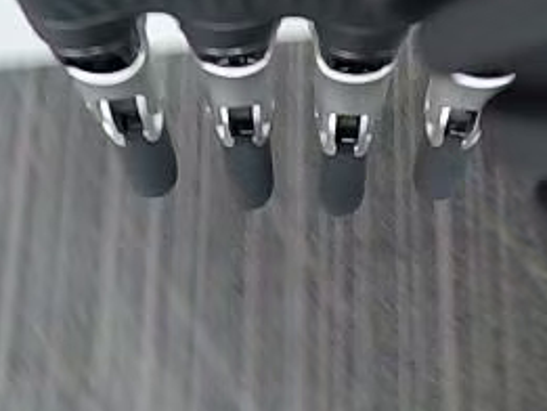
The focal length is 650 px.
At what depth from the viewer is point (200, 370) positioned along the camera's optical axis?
2.124 ft

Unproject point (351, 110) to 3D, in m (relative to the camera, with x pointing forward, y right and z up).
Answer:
(0.158, 0.019, 0.022)

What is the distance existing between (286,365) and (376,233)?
171 mm

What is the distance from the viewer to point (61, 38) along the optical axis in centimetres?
11.2

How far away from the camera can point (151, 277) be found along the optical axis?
2.308 feet

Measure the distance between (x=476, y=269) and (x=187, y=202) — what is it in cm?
32.3

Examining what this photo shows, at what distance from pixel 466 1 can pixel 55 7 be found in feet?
0.181

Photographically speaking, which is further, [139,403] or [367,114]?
[139,403]

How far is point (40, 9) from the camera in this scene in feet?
0.303

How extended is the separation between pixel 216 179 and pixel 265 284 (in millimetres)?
135

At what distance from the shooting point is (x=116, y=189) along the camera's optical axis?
2.469ft

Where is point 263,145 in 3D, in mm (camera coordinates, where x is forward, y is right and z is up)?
(194, -2, 16)

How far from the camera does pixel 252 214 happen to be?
73.8cm

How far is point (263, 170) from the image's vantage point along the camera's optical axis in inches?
8.08

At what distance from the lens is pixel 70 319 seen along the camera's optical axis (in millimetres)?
698

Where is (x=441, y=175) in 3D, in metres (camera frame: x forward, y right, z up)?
(0.162, 0.042, 0.007)

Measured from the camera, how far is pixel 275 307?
2.285 ft

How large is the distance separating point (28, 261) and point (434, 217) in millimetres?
435

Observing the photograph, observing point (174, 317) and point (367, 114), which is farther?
point (174, 317)
